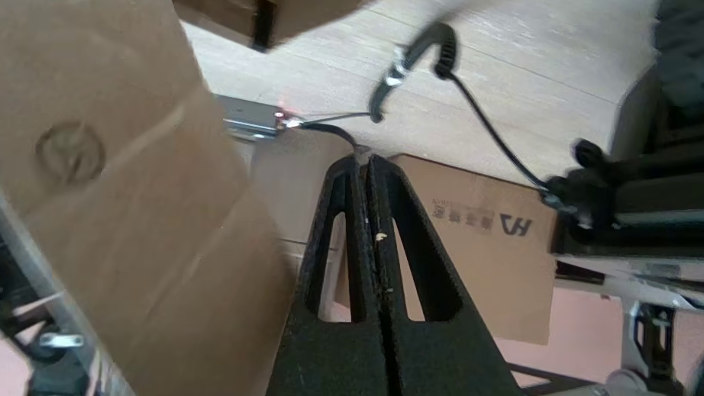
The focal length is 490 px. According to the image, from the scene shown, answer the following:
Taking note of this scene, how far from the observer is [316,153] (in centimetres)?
113.2

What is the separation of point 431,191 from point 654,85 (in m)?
0.826

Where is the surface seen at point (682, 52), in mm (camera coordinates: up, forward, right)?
(103, 355, 232)

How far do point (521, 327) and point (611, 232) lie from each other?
0.959 metres

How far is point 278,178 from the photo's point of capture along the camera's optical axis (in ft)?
3.663

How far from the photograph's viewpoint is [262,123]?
105.2 cm

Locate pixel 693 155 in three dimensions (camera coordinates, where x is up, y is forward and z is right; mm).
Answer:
(29, 341, 229)

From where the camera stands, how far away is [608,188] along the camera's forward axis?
15.49 inches

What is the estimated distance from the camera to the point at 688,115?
0.369 metres

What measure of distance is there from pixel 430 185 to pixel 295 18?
868 mm

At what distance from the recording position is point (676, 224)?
33.7 cm

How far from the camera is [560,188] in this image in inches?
15.32

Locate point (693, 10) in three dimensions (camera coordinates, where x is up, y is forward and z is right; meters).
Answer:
(0.130, 0.348, 0.236)

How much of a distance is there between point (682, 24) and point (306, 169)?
33.18 inches

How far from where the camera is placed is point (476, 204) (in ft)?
4.068

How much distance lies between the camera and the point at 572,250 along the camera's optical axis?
1.359 feet
